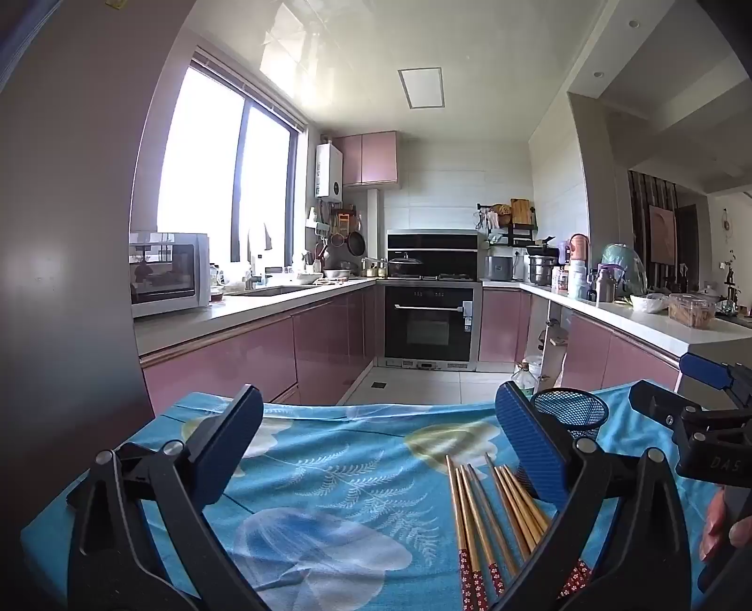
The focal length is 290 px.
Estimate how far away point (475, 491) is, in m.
0.247
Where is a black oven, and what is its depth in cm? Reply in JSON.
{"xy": [426, 321], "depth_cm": 248.7}
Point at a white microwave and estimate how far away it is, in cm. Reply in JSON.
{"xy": [168, 266], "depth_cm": 71.5}
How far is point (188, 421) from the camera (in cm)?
34.6
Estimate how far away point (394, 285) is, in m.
2.506
